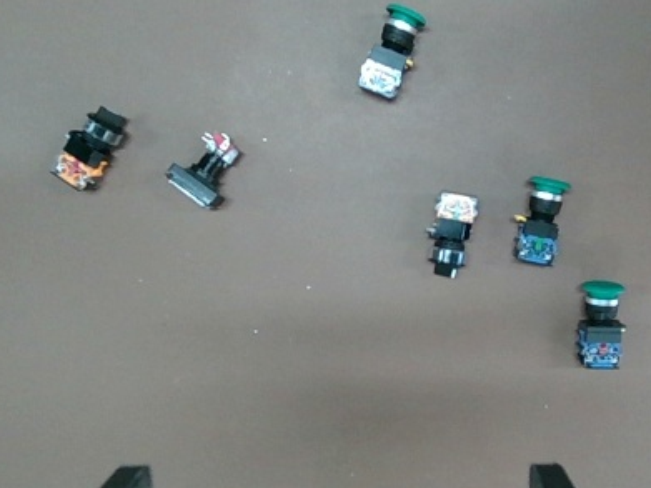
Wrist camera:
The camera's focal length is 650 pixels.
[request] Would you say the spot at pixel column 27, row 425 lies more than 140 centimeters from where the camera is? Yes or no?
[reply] no
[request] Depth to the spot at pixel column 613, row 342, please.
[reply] 56.2 centimeters
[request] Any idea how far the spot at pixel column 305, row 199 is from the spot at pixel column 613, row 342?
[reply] 31.2 centimeters
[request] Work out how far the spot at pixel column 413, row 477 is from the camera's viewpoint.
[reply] 62.0 centimeters
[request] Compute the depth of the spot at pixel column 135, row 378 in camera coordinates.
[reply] 64.5 centimeters
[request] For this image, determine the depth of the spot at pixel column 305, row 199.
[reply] 61.1 centimeters
